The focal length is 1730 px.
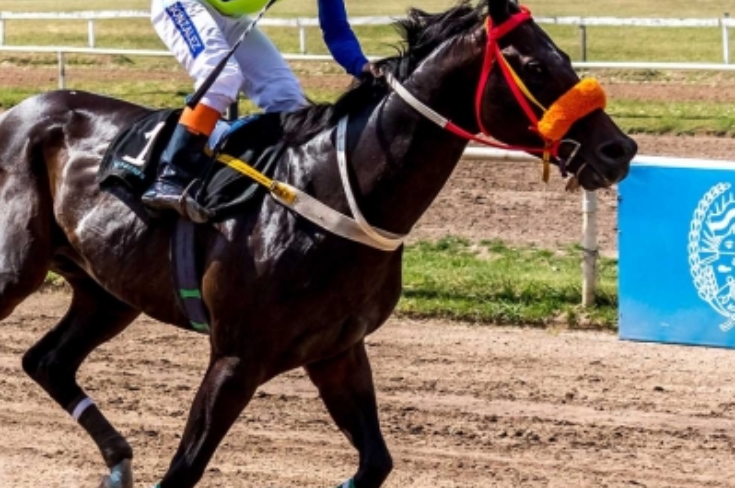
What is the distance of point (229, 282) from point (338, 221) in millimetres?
397

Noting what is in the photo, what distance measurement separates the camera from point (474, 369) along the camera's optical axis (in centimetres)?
845

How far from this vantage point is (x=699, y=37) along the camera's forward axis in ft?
99.0

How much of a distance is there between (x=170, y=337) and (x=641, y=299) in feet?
8.26

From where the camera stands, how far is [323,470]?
664 cm

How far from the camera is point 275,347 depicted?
5087 mm

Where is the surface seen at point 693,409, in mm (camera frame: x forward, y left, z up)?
(7700, -1437, -729)

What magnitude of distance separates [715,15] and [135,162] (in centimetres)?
3102

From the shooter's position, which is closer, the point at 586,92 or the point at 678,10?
the point at 586,92

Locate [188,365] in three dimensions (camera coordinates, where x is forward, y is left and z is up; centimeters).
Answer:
(847, 87, -59)

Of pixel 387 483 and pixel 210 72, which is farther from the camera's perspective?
pixel 387 483

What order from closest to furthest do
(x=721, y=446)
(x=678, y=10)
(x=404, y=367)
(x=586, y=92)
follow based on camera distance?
(x=586, y=92) < (x=721, y=446) < (x=404, y=367) < (x=678, y=10)

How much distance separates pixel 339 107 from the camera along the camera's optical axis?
5.29 metres

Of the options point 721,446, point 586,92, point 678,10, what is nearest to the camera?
point 586,92

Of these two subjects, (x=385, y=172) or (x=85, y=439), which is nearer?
(x=385, y=172)

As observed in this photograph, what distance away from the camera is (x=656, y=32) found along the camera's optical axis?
31249 mm

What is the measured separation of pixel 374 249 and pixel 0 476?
2.33 metres

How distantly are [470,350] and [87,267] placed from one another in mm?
3443

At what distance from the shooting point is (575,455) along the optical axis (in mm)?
6904

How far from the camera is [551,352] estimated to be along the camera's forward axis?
8.91 metres

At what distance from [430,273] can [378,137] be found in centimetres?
552

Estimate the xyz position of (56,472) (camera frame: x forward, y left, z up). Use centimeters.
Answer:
(670, 120, -88)

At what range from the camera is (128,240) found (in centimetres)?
560
